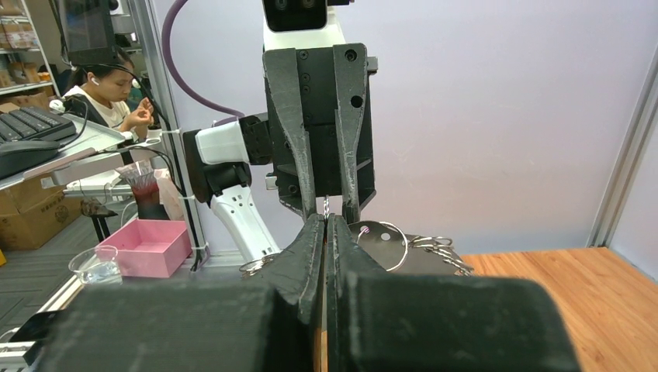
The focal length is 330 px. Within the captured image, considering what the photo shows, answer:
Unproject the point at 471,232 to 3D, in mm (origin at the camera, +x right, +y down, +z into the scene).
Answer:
(371, 122, 845)

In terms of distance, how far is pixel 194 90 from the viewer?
27.47 inches

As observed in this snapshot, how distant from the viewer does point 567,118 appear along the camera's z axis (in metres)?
0.73

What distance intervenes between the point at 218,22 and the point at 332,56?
1.753 feet

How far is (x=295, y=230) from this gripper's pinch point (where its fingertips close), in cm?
70.6

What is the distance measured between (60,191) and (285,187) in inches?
124.74

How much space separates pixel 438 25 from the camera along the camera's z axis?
0.65 m

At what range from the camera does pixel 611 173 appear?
2.572 ft

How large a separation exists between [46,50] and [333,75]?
15.101 feet

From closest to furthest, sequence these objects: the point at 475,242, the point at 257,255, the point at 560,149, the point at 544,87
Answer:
the point at 257,255 → the point at 544,87 → the point at 560,149 → the point at 475,242

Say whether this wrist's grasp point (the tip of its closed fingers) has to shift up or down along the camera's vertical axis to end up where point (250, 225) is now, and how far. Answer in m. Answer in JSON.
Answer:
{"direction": "down", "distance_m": 0.048}

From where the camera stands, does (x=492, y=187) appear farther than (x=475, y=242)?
No

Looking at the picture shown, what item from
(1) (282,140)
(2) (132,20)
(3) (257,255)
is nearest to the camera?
(1) (282,140)

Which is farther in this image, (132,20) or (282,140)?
(132,20)

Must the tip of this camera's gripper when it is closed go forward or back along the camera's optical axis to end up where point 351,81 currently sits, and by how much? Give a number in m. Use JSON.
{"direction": "forward", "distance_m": 0.053}

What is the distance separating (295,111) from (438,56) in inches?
22.93

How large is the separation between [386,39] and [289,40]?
49.5 centimetres

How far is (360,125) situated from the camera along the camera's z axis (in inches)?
7.54

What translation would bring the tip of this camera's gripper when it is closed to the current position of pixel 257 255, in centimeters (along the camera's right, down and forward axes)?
(-10.0, 9.3, 36.8)

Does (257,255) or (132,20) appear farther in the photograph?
(132,20)

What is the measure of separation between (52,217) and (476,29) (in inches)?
122.06

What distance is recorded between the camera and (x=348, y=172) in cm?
18.1

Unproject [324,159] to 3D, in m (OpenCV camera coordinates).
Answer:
(-0.001, -0.017, 0.229)

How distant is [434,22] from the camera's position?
649 mm

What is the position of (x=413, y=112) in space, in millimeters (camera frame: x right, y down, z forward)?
(191, -155, 722)

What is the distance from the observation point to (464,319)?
3.2cm

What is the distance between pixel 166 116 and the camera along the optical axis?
2.294 ft
